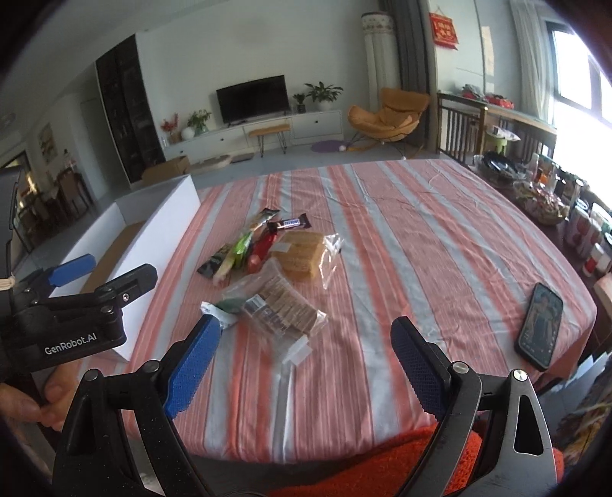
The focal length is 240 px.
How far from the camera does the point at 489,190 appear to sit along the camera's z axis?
51.1 cm

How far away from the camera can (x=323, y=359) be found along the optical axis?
0.26m

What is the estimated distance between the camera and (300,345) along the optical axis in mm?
271

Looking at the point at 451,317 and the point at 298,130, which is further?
the point at 298,130

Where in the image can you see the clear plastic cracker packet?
(283,310)

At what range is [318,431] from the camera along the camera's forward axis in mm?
193

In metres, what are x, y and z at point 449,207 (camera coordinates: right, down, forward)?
(0.339, -0.106, 0.465)

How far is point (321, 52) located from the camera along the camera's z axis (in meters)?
2.09

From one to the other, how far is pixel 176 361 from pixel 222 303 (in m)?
0.26

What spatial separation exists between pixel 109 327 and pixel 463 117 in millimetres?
2455

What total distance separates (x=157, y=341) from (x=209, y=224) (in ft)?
1.05

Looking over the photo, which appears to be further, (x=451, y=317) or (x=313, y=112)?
(x=313, y=112)

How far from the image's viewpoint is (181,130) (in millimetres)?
2574

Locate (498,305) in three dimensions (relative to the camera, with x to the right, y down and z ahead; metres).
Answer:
(0.296, 0.079, 0.258)

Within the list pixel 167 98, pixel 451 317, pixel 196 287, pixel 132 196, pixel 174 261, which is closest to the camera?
pixel 451 317

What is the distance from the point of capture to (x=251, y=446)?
0.603 ft

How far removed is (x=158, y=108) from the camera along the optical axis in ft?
7.42

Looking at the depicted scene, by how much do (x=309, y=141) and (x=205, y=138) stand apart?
132.6 centimetres

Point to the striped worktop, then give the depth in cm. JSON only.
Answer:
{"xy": [421, 237], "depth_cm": 40.0}
